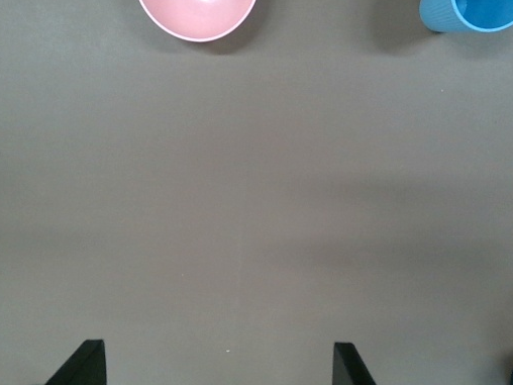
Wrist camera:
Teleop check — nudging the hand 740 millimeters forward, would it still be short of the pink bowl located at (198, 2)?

No.

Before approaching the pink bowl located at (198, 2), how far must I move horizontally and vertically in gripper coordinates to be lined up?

Left by 4.4 centimeters, up by 26.3 centimeters.

